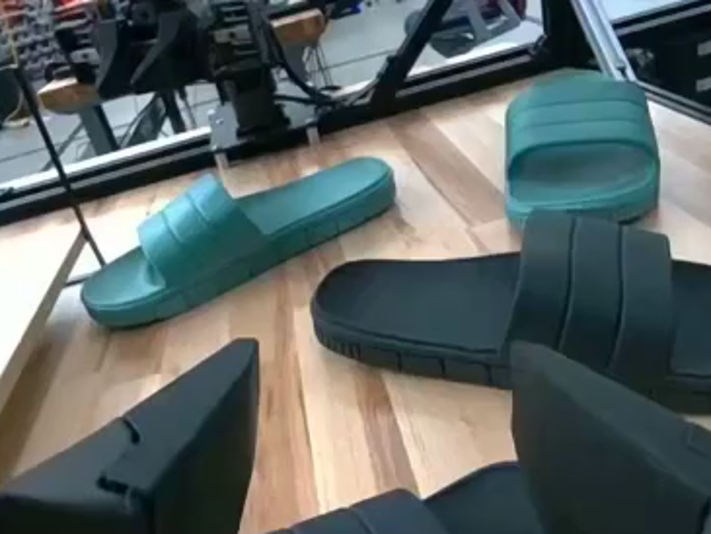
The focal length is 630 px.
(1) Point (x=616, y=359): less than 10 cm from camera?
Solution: No
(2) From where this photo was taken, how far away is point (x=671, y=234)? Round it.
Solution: 40 cm
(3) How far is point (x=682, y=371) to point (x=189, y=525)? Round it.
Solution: 26 cm
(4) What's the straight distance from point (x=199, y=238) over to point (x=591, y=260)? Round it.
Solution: 27 cm
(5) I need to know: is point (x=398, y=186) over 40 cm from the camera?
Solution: Yes
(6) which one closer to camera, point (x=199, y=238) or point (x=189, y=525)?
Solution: Point (x=189, y=525)
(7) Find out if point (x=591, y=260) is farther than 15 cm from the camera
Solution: Yes
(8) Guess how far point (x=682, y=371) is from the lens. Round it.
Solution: 28 cm
